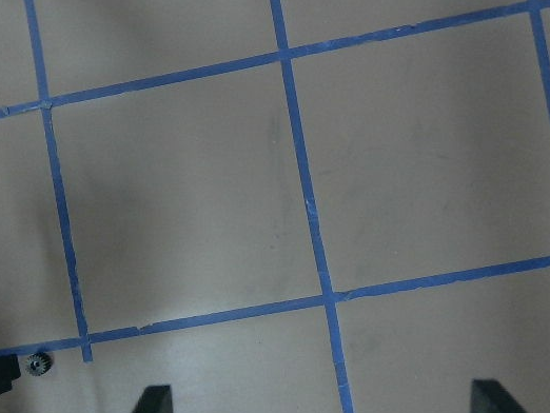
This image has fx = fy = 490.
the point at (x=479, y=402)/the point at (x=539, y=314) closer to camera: point at (x=479, y=402)
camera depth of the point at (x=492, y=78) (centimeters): 45.9
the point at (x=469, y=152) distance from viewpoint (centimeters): 46.0
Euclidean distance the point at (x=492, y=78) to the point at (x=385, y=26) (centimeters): 11.2
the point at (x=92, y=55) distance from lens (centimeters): 49.1
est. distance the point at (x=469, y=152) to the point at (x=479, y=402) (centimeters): 36.4
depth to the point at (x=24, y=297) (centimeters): 49.3
